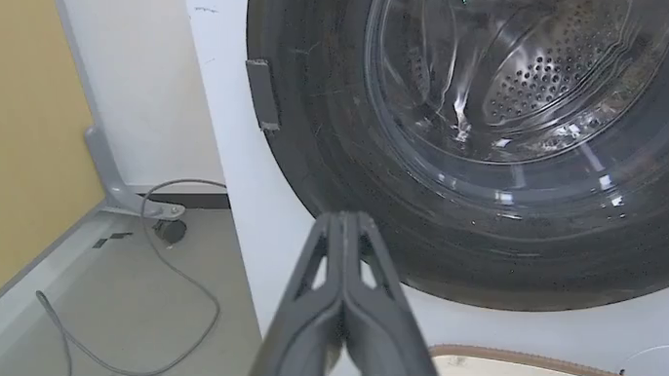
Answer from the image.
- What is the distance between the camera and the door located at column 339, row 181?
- I'd say 45.3 centimeters.
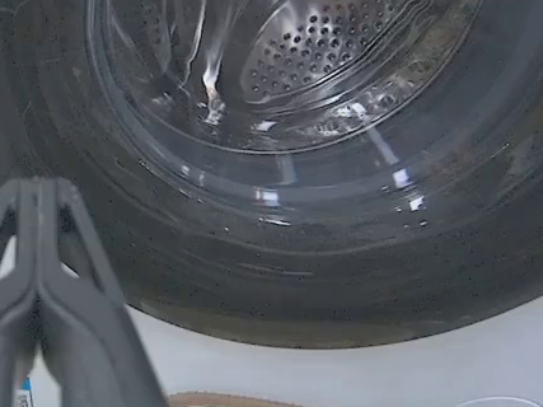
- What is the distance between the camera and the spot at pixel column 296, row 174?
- I'd say 53.6 centimeters.
